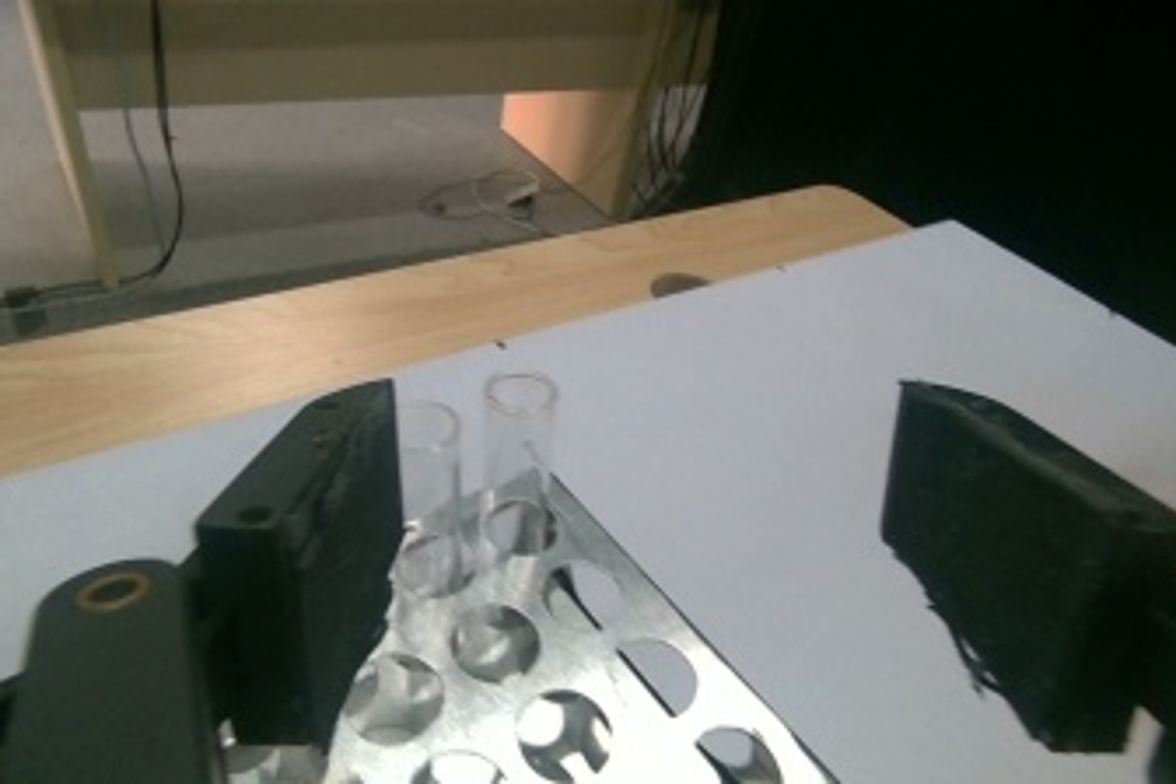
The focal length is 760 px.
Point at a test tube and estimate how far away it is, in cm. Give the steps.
Pixel: (519, 393)
Edges: (489, 462), (552, 464)
Apparent span = sqrt((552 - 489)^2 + (464 - 462)^2) = 63 px
True span: about 1.4 cm
Distance from the camera = focal length * true span / apparent span = 760 * 1.4 / 63 = 16.9 cm
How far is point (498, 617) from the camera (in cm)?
16.1
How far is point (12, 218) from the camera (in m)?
1.56
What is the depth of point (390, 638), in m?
0.15
